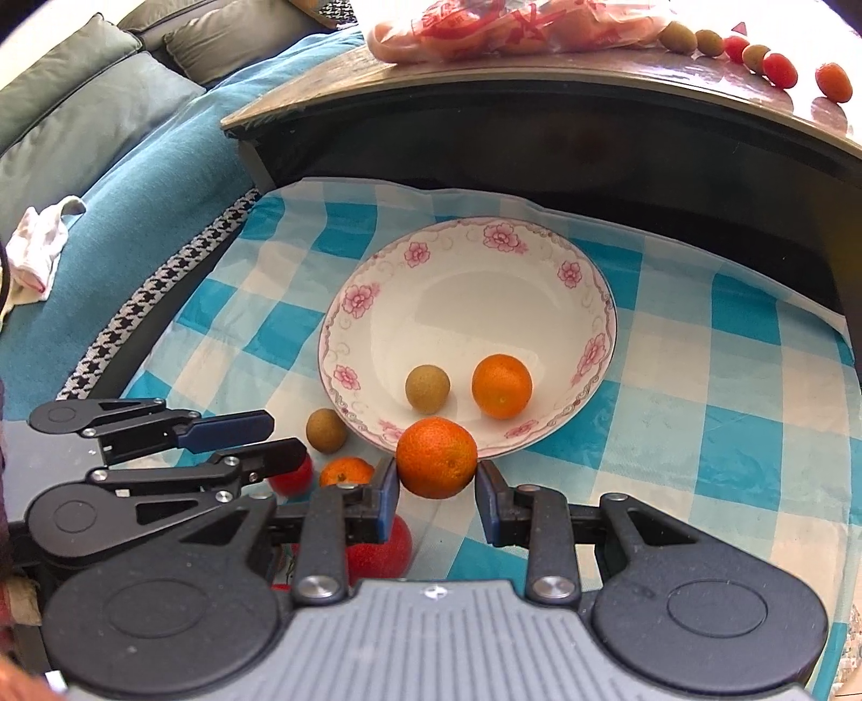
> If a lamp at the camera lit two equally pale objects, which would get more light, the tomato at column 294, row 483 or the orange at column 435, row 453?
the orange
> Were both items moved onto the same ray from the camera without changing their distances, which would be the occluded one, the tomato at column 294, row 483 or the orange at column 435, row 453?
the tomato
> Reading across the image the way English is read, which one comes later, the tomato at column 294, row 483 or the orange at column 435, row 453?
the orange
> If this photo is mirrored horizontally, which side of the tomato at column 294, row 483 will the orange at column 435, row 453 be on, right or left?
left
